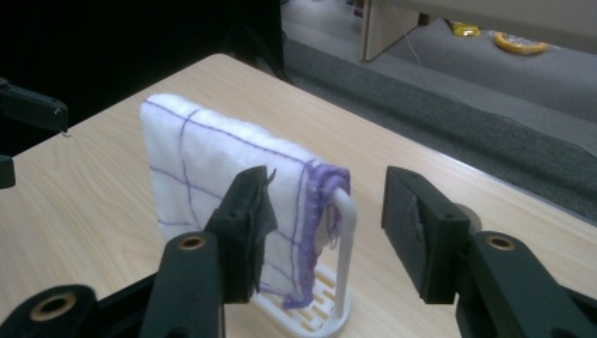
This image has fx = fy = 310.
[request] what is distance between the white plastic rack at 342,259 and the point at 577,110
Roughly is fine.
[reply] 67 in.
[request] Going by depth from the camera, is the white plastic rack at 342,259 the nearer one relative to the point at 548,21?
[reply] Yes.
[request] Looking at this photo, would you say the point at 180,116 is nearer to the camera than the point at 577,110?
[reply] Yes.
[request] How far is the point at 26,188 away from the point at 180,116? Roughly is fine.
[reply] 16 in.
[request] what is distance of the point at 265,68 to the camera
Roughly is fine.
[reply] 64 in.
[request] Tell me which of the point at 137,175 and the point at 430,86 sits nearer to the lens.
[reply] The point at 137,175.
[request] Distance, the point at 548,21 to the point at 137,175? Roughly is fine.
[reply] 56 in.
